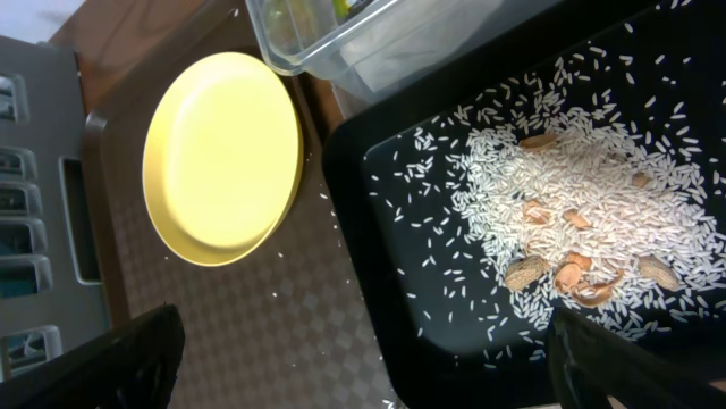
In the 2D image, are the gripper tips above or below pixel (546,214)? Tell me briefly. In the 2D image, the gripper tips are below pixel (546,214).
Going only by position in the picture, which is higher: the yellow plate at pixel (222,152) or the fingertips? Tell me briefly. In the picture, the yellow plate at pixel (222,152) appears higher than the fingertips.
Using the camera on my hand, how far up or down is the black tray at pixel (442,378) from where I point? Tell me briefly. The black tray is 13.1 centimetres down.
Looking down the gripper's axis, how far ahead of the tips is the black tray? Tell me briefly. Roughly 9.8 centimetres.
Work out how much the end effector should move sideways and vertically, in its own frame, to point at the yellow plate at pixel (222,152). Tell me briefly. Shift 12.5 centimetres to the left and 2.5 centimetres down.
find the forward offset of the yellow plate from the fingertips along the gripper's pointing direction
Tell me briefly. 24.8 centimetres forward.
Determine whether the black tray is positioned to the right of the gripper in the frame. yes
